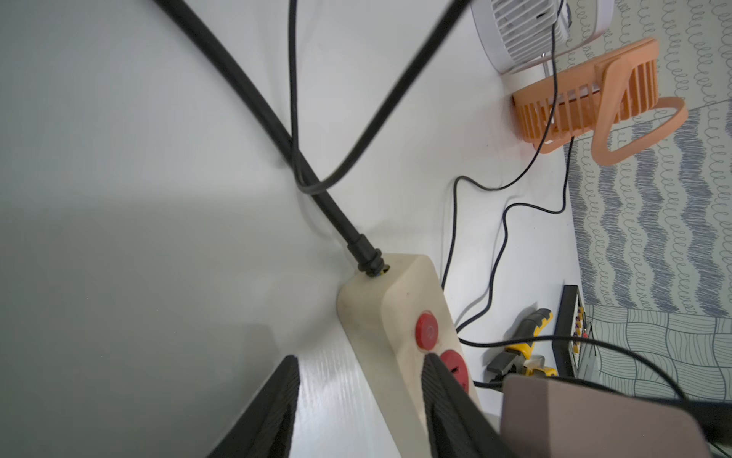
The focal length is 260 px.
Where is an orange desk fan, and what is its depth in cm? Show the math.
Location: (608, 88)
Endpoints: (586, 62), (625, 158)
Span in pixels = √((625 - 586)² + (158 - 62)²) = 104 px
Physical span ≈ 10.1 cm
Depth = focal length · physical span / span in pixels = 260 · 10.1 / 104 = 25.2 cm
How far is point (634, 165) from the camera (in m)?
0.52
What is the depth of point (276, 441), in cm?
7.4
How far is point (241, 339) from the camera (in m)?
0.09
